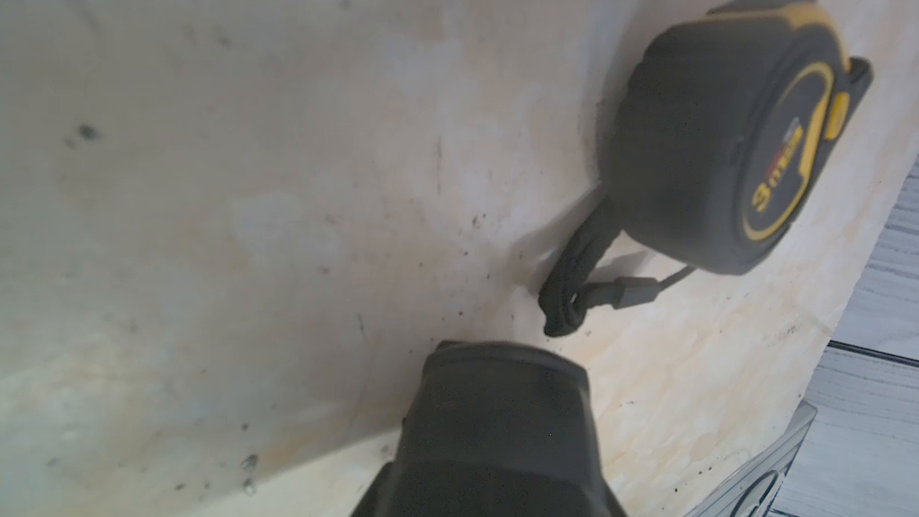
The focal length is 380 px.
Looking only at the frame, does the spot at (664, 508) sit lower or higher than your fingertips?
In the frame, the spot at (664, 508) appears lower than the fingertips.
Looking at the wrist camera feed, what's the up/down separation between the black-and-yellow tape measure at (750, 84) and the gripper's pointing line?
A correction of 8 cm up.
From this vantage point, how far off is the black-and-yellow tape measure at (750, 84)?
Looks like 7 cm.
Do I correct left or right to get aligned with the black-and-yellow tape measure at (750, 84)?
Hmm, right.
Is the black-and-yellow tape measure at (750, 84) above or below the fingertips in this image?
In the image, the black-and-yellow tape measure at (750, 84) is above the fingertips.
